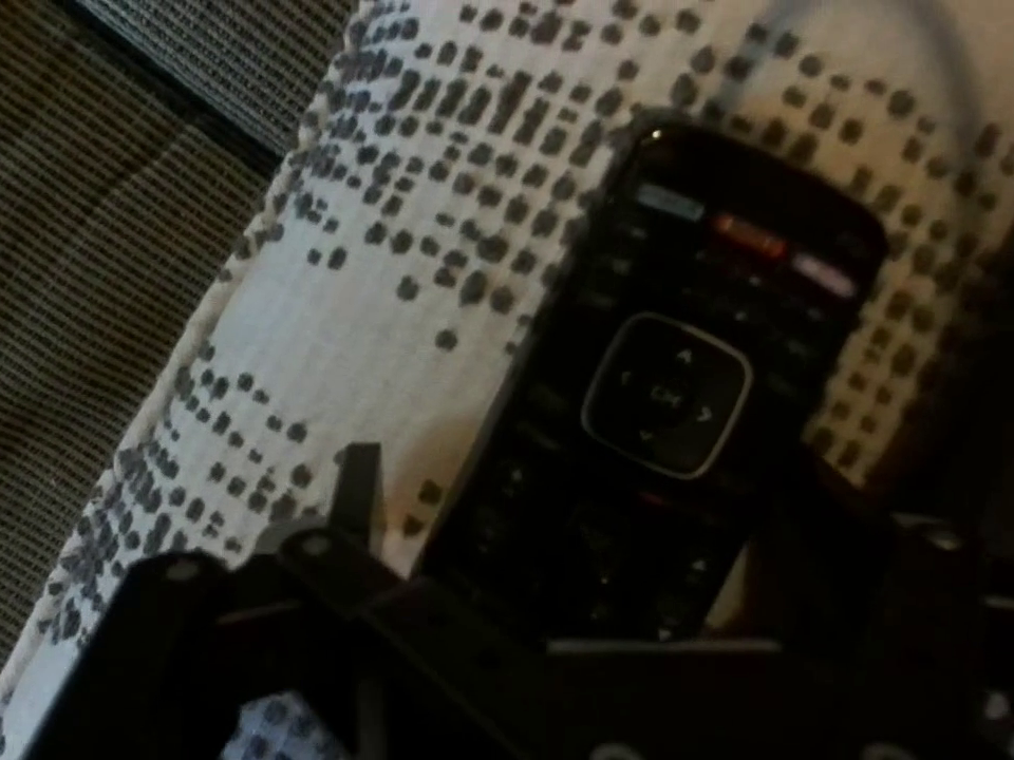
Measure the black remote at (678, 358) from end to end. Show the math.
True size ~ 9.9 cm
Edge pixels: (544, 638), (776, 158)
Size in pixels = sqrt((776 - 544)**2 + (638 - 158)**2) = 533 px
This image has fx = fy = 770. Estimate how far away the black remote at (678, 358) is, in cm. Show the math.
Distance from the camera = focal length * true size / size in pixels = 770 * 9.9 / 533 = 14.3 cm
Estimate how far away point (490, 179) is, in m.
0.164
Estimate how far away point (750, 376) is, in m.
0.140
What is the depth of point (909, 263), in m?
0.161
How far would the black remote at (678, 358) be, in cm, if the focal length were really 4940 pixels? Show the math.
Distance from the camera = focal length * true size / size in pixels = 4940 * 9.9 / 533 = 91.8 cm
